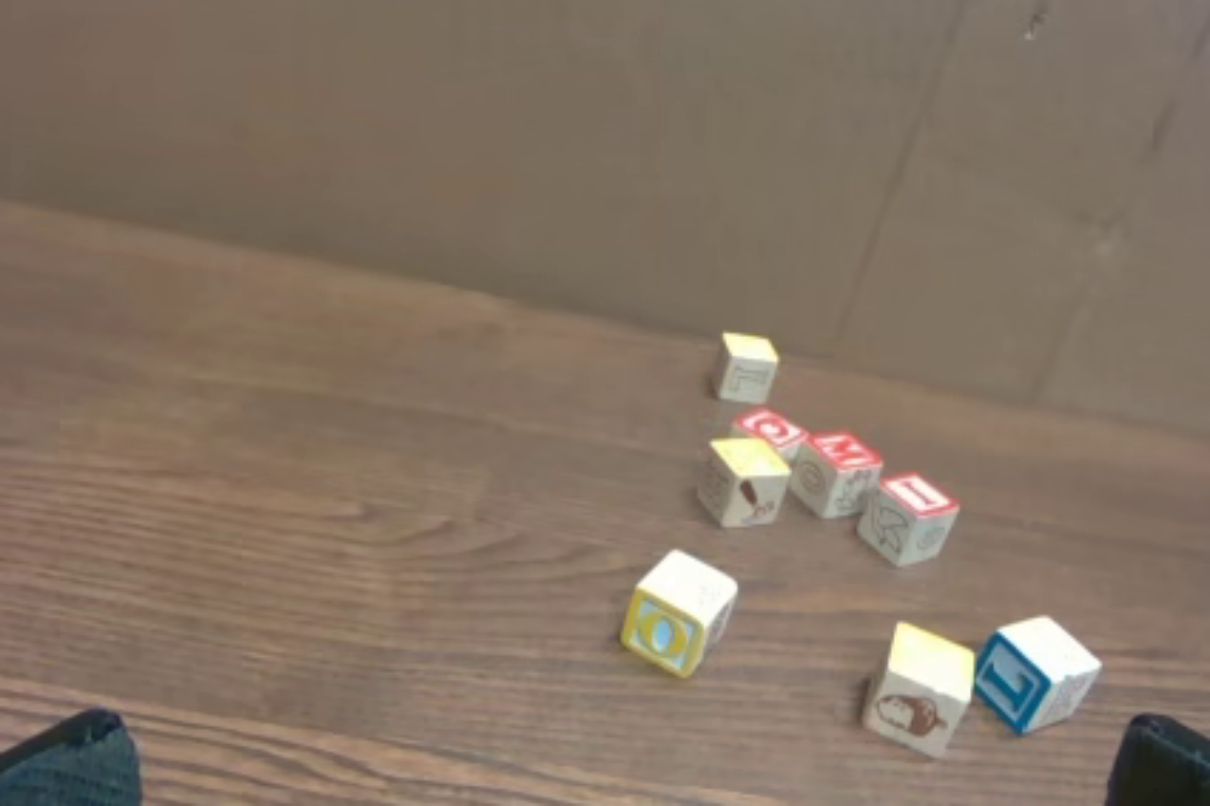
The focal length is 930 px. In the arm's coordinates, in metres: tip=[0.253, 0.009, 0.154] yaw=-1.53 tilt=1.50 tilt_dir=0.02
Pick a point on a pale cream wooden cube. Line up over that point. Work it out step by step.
Pale cream wooden cube: pixel (921, 696)
Going straight down, the gripper lands: below the picture
Offset right in the picture ≈ 0.142 m
Offset up in the picture ≈ 0.169 m
Picture right, in the arm's axes = (cos(yaw), sin(yaw)) = (cos(-1.53), sin(-1.53)) = (0.041, -0.999)
Picture up, in the arm's axes = (-sin(yaw), cos(yaw)) = (0.999, 0.041)
Move = offset right × picture right + offset up × picture up = 0.142 × (0.041, -0.999) + 0.169 × (0.999, 0.041) = (0.175, -0.135) m
New position = tip + move = (0.253, 0.009) + (0.175, -0.135) = (0.428, -0.126) m
Length of the move = √(0.175² + (-0.135)²) = 0.221 m
Lined up before moving (within 0.02 m)? 0.221 ≥ 0.02, so no
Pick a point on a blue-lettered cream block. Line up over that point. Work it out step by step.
Blue-lettered cream block: pixel (1040, 667)
Going straight down, the gripper lands: below the picture
Offset right in the picture ≈ 0.193 m
Offset up in the picture ≈ 0.187 m
Picture right, in the arm's axes = (cos(yaw), sin(yaw)) = (cos(-1.53), sin(-1.53)) = (0.041, -0.999)
Picture up, in the arm's axes = (-sin(yaw), cos(yaw)) = (0.999, 0.041)
Move = offset right × picture right + offset up × picture up = 0.193 × (0.041, -0.999) + 0.187 × (0.999, 0.041) = (0.195, -0.185) m
New position = tip + move = (0.253, 0.009) + (0.195, -0.185) = (0.448, -0.176) m
Length of the move = √(0.195² + (-0.185)²) = 0.269 m
Lined up before moving (within 0.02 m)? 0.269 ≥ 0.02, so no
